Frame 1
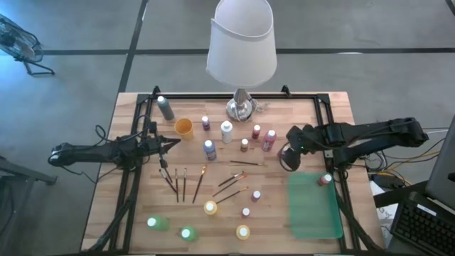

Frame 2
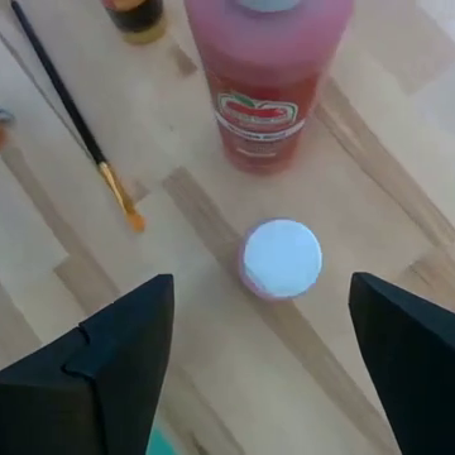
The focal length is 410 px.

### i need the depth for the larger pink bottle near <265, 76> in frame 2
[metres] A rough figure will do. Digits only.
0.12

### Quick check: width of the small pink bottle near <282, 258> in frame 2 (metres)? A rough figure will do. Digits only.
0.03

